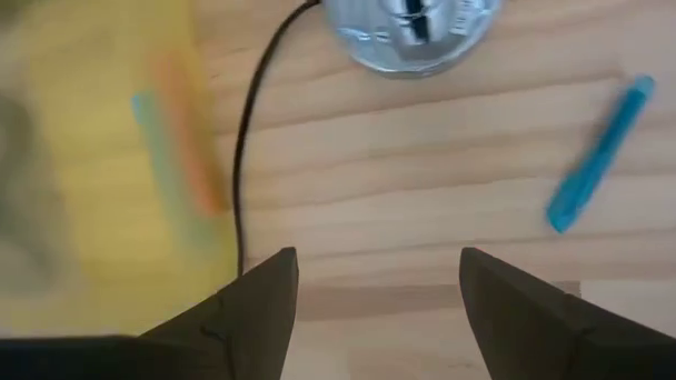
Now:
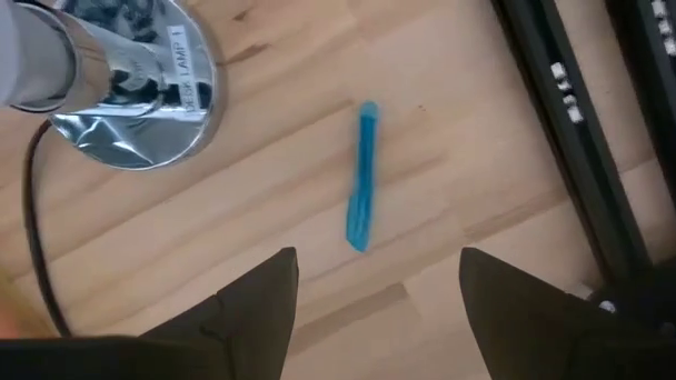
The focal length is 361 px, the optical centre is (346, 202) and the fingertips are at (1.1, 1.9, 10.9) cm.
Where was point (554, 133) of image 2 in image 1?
out of view
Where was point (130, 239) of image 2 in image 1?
[329, 136]
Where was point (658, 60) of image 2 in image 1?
out of view
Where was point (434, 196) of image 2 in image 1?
[669, 207]
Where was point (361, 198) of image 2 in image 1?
[586, 179]
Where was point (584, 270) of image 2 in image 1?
out of view
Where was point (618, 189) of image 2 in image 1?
out of view
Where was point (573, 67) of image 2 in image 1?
out of view
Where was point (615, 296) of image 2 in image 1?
out of view
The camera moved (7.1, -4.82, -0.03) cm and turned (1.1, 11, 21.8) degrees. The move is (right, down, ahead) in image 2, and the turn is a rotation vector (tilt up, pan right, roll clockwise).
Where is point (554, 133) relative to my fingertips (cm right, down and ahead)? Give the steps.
Match in image 1: out of view, so can't triangulate
Depth ≈ 20.4 cm
Right of the camera = (x − centre x) × depth / focal length = (554 − 346) × 20.4 / 361 = 11.8 cm
Down from the camera = (y − centre y) × depth / focal length = (133 − 202) × 20.4 / 361 = -3.9 cm
Offset = (right, down, depth) − fingertips = (11.8, -3.9, 20.4) − (1.1, 1.9, 10.9) = (10.7, -5.8, 9.5) cm
Between the fingers? no
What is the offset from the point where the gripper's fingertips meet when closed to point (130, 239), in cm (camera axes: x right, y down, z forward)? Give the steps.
Match in image 1: (329, 136)
Lens distortion: small
With the camera's turn undone = (329, 136) rotated by (-1.1, -11, -21.8) degrees = (237, 166)
Shift in x = 237 − 130 = 107 px
Pixels from centre = 237 − 346 = -109 px
Depth = (focal length × move right − pixels from centre × move ahead) / shift = (361 × 7.1 − (-109) × (-0.03)) / 107 = (2563.1 − 3.27) / 107 = 2559.83 / 107 = 23.9 cm
Right of the camera = (x − centre x) × depth / focal length = (130 − 346) × 23.9 / 361 = -14.3 cm
Down from the camera = (y − centre y) × depth / focal length = (239 − 202) × 23.9 / 361 = 2.4 cm
Offset = (right, down, depth) − fingertips = (-14.3, 2.4, 23.9) − (1.1, 1.9, 10.9) = (-15.4, 0.5, 13.0) cm
Between the fingers? no
